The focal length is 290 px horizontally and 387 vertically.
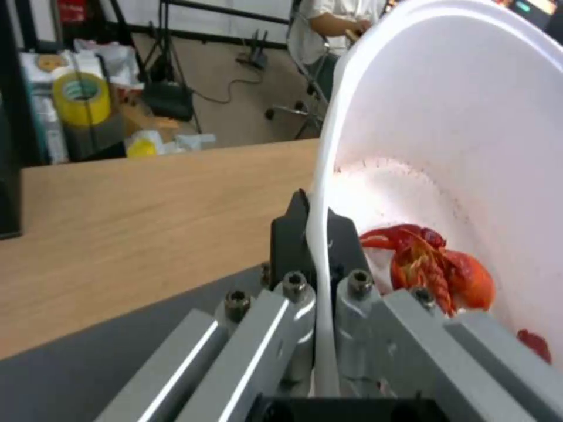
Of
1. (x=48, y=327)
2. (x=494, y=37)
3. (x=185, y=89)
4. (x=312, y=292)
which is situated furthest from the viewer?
(x=185, y=89)

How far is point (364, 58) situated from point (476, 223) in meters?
0.16

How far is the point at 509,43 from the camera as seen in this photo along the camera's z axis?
0.576 ft

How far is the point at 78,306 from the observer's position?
0.40 metres

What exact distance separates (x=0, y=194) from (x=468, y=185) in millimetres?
548

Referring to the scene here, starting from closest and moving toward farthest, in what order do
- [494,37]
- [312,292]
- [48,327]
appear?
[312,292]
[494,37]
[48,327]

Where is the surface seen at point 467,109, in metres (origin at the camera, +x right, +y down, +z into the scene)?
(0.134, -0.056, 0.204)

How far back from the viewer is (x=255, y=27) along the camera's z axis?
2.93m

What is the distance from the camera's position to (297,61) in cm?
202.0

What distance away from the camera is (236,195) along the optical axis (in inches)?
24.51

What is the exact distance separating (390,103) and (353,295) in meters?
0.13

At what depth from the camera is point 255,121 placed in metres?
2.33

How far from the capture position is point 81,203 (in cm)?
49.1

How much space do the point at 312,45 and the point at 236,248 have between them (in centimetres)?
163.1

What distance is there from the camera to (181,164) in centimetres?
61.9

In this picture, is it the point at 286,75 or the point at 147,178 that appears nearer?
the point at 147,178

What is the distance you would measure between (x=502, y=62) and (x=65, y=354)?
50.8cm

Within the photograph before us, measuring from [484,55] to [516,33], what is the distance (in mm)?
17

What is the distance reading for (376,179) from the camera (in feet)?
0.71

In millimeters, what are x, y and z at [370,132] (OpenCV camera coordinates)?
(63, -43, 202)

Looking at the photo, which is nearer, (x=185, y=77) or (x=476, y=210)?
(x=476, y=210)

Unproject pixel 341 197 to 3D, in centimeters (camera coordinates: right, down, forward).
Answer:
(4.3, -0.9, 20.3)

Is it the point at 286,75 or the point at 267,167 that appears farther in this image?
the point at 286,75
